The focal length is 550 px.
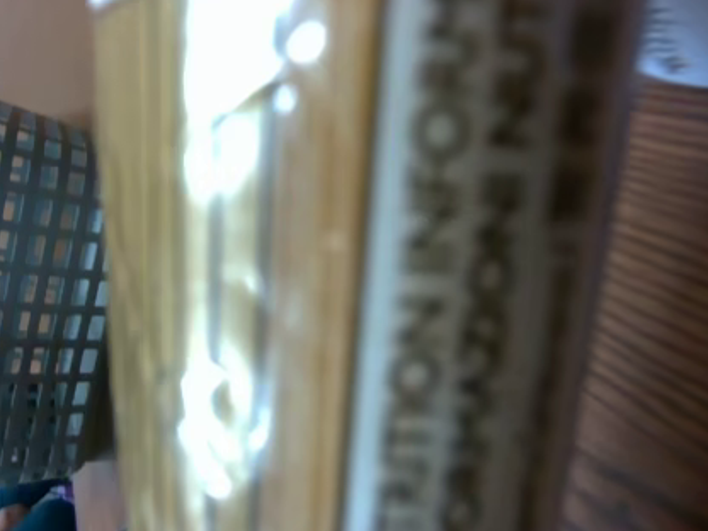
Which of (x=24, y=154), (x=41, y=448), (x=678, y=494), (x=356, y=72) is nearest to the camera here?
(x=356, y=72)

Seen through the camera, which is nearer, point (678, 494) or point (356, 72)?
point (356, 72)

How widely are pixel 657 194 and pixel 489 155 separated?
0.126 metres

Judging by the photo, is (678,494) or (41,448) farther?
(41,448)

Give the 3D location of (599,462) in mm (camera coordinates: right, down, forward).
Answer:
(67, 54, 159)

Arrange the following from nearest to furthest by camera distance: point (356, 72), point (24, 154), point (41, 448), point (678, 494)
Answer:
point (356, 72), point (678, 494), point (24, 154), point (41, 448)

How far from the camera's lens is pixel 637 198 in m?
0.162

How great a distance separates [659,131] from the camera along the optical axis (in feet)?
0.526

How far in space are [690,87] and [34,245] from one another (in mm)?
509

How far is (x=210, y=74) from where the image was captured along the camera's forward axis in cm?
5.4

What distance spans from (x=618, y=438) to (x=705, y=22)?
104 mm

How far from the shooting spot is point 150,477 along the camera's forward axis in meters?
0.068

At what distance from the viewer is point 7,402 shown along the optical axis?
513 millimetres

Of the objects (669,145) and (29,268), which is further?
(29,268)

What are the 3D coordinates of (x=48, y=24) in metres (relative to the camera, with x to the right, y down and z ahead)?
(-0.444, -0.351, 0.750)

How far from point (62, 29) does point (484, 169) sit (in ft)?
2.948

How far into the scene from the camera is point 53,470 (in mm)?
555

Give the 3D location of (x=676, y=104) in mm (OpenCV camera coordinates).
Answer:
(87, -44, 158)

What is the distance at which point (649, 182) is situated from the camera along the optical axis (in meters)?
0.160

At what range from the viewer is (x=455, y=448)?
60mm

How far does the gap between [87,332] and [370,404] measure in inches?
21.90

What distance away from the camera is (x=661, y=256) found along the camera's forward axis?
0.508 feet

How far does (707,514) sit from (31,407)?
0.569 metres
